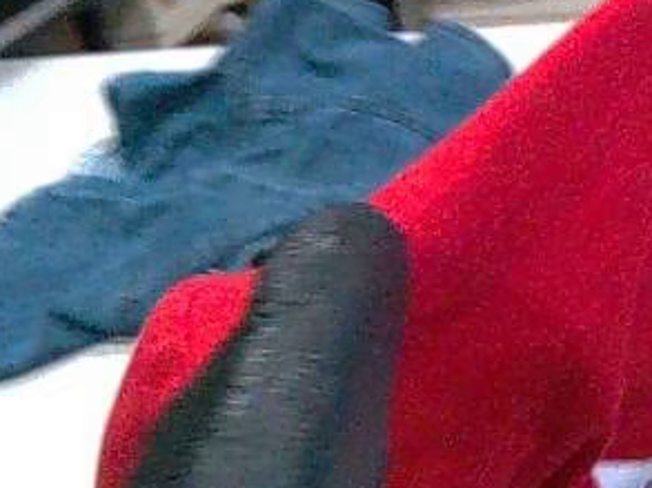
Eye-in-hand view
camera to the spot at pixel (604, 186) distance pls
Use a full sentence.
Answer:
The camera is separated from the spot at pixel (604, 186) by 13.9 cm.
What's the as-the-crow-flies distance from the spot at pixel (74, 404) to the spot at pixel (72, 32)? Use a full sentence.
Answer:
The spot at pixel (72, 32) lies at a distance from the spot at pixel (74, 404) of about 71.1 cm.
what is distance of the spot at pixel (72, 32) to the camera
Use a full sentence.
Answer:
Seen from the camera, the spot at pixel (72, 32) lies at a depth of 105.5 cm.
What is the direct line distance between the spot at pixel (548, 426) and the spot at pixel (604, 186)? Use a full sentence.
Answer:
Going straight from the spot at pixel (548, 426) to the spot at pixel (604, 186) covers 4.2 cm.
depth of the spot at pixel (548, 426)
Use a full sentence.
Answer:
The distance from the camera to the spot at pixel (548, 426) is 15.0 cm.
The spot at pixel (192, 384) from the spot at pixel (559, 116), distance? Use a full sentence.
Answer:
The estimated distance from the spot at pixel (559, 116) to the spot at pixel (192, 384) is 8.2 cm.
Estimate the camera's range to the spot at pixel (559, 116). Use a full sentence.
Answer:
The distance between the lens and the spot at pixel (559, 116) is 13.3 cm.
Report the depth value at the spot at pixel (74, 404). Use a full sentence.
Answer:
Along the camera's viewing axis, the spot at pixel (74, 404) is 43.5 cm out.
